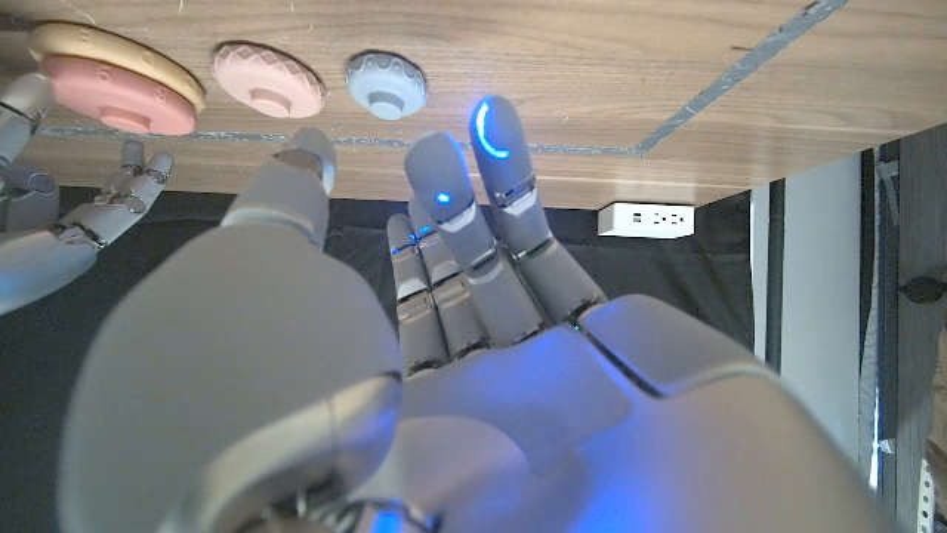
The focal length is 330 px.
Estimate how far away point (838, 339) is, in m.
1.341
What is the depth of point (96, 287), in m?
0.624
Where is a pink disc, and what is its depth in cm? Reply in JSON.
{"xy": [267, 79], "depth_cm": 23.7}
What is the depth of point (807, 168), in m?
0.388
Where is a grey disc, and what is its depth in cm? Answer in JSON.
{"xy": [386, 85], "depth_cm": 23.8}
